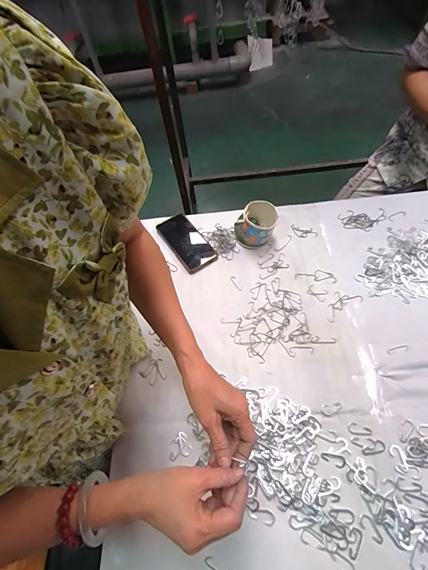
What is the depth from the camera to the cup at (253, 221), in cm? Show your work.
Edge pixels: (256, 200), (256, 247)
Real size across the view ≈ 10.7 cm
Size in the image = 247 − 200 = 47 px
Focal length ≈ 290 px
Distance from the camera = focal length × real size / size in the image = 290 × 10.7 / 47 = 66.0 cm
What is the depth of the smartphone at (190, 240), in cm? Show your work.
Edge pixels: (168, 218), (205, 266)
Real size across the view ≈ 14.5 cm
Size in the image = √((205 − 168)² + (266 − 218)²) = 61 px
Distance from the camera = focal length × real size / size in the image = 290 × 14.5 / 61 = 68.9 cm
